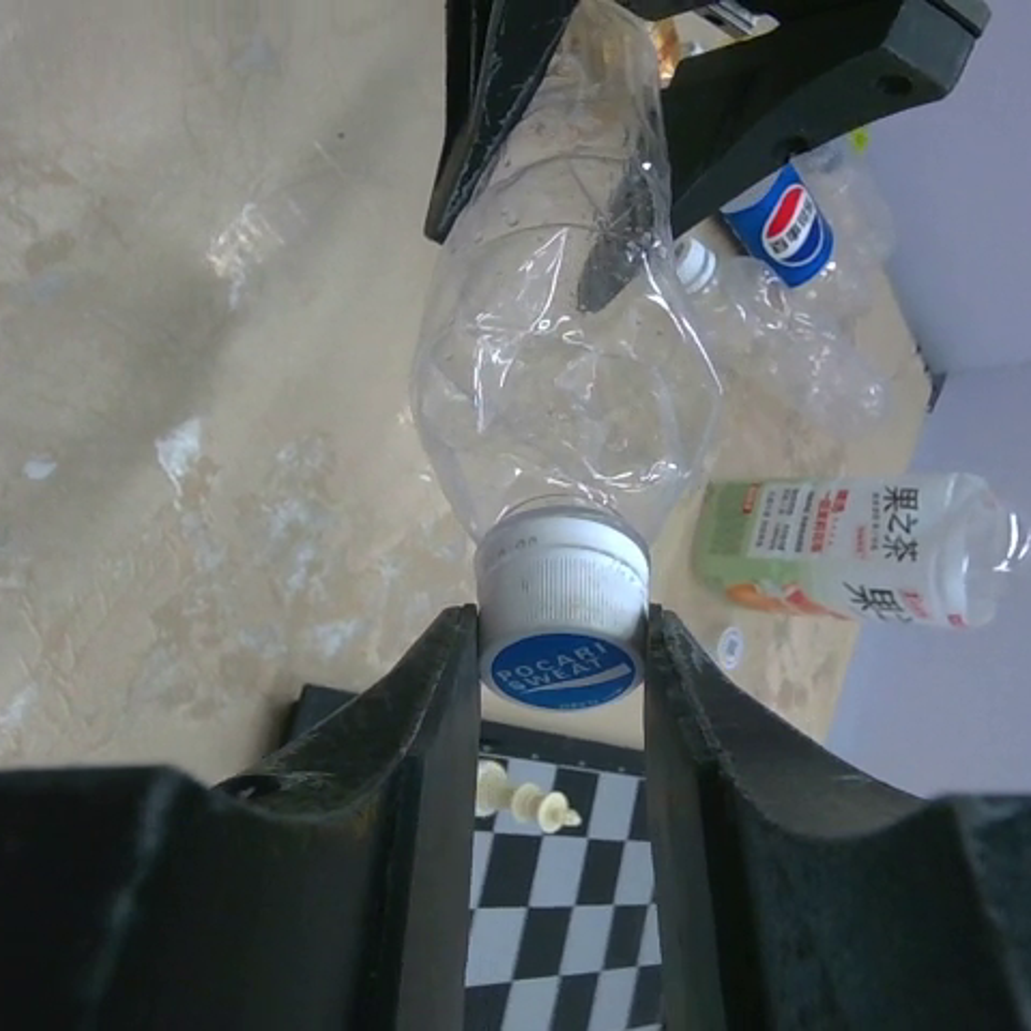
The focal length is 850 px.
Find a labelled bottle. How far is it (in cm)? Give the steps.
Position in the image: (894, 548)
Opposite edges: (897, 477), (897, 621)
Apparent size = 621 - 477 = 144 px
Actual size ~ 8.3 cm
Distance = focal length * actual size / apparent size = 850 * 8.3 / 144 = 49.0 cm
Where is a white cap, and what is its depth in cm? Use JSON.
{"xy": [694, 256], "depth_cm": 51.0}
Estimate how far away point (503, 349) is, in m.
0.172
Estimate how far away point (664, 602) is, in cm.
54.3
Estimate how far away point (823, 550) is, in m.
0.499
